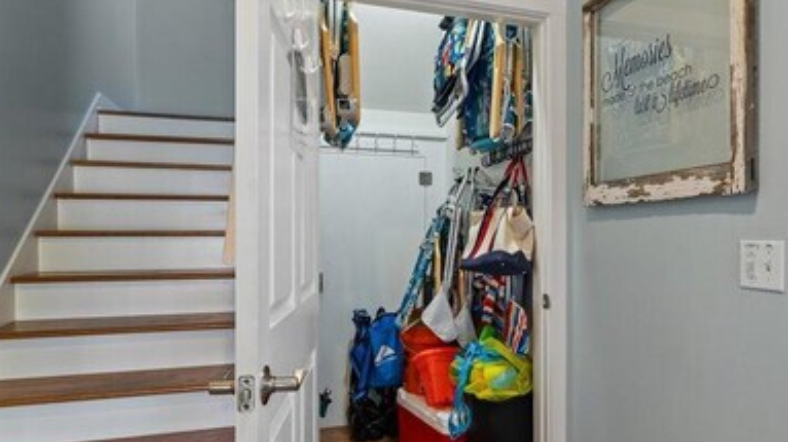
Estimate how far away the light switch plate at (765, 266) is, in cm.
129.1
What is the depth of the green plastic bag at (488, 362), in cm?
231.8
